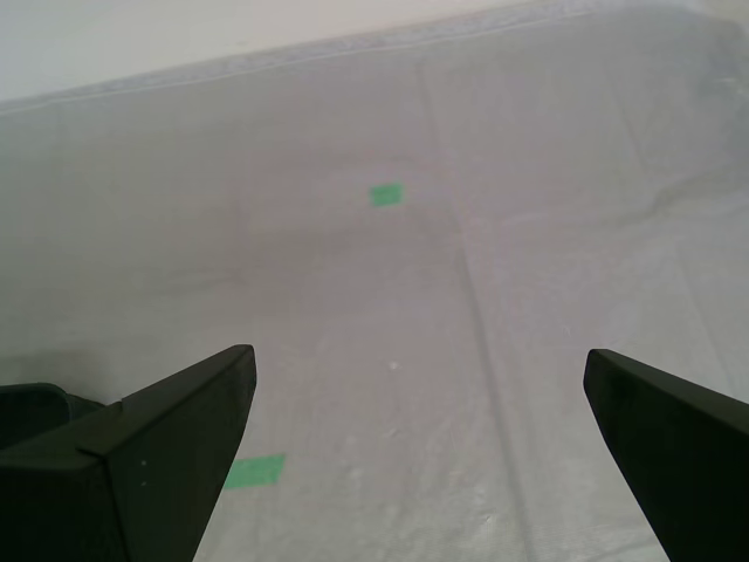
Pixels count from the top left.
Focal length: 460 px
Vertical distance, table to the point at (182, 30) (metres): 0.04
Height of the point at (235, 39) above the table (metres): 0.02
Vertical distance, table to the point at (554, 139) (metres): 0.00
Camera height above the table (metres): 0.35
